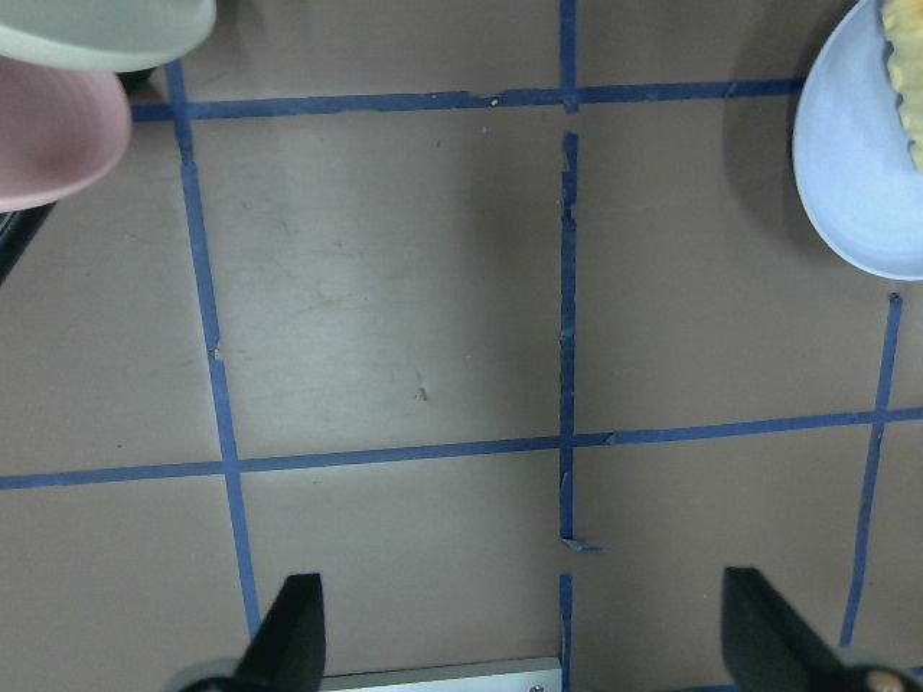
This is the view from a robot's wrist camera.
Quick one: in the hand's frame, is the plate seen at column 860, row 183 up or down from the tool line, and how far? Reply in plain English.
The TCP, moving up or down in the gripper's own frame to center on the plate seen at column 860, row 183, needs to go 135 millimeters up.
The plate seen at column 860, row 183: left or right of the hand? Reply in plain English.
For alignment with the plate seen at column 860, row 183, the direction of travel is right.
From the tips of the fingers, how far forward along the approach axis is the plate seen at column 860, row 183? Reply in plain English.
The approach-axis offset between the TCP and the plate seen at column 860, row 183 is 309 millimeters.
